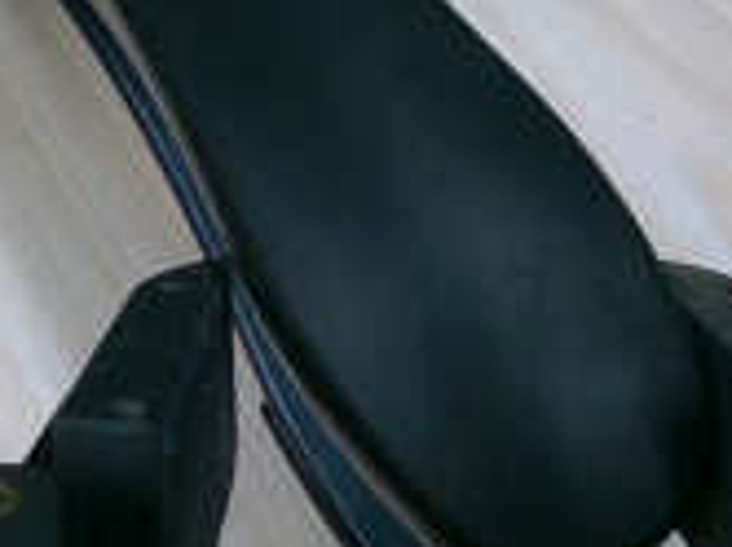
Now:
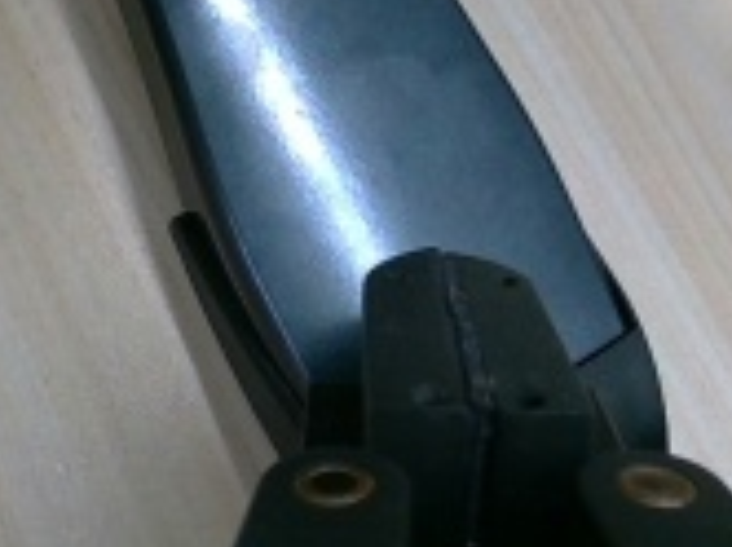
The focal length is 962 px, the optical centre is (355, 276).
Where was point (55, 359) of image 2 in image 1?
hidden
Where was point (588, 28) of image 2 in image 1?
hidden
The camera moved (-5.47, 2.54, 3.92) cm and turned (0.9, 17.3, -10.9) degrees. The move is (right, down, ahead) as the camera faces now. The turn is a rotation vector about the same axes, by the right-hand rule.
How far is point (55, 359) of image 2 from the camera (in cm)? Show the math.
Match in image 1: hidden, so can't triangulate
Depth ≈ 11.7 cm
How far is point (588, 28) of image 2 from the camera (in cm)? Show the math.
Match in image 1: hidden, so can't triangulate
Depth ≈ 15.9 cm
